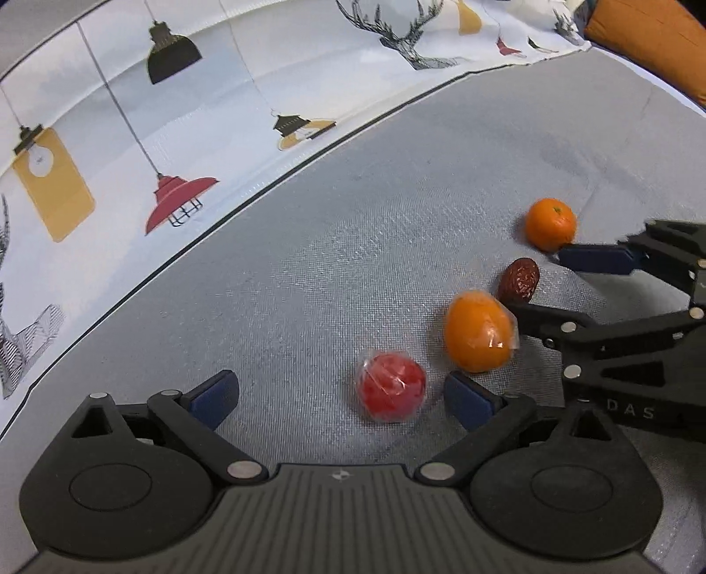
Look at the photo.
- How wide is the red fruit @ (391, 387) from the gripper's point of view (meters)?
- About 0.030 meters.
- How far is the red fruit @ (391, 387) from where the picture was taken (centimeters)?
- 13.4 centimeters.
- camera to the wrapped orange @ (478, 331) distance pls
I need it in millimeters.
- It's roughly 138 millimeters from the lens.
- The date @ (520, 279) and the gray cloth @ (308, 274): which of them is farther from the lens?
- My answer is the gray cloth.
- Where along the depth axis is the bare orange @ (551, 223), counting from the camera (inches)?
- Maybe 6.9 inches.
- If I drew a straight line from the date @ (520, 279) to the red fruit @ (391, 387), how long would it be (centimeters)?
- I get 9.7 centimeters.
